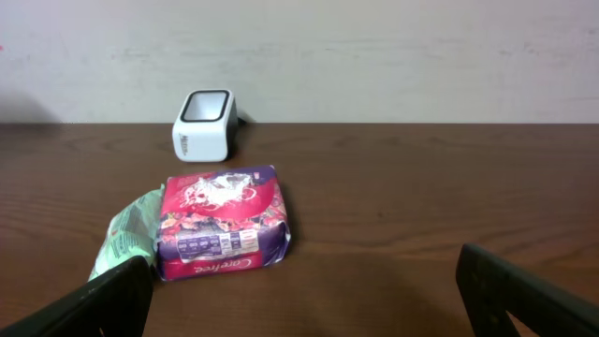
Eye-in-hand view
Depth reading at point (x=233, y=21)?
a: 1.008m
b: 0.524m
=> b
need distance point (x=415, y=319) to point (x=340, y=16)
a: 0.454m
b: 1.581m
c: 0.847m
=> a
which one is more distant point (x=451, y=56) or point (x=272, y=197)
a: point (x=272, y=197)
b: point (x=451, y=56)
=> b
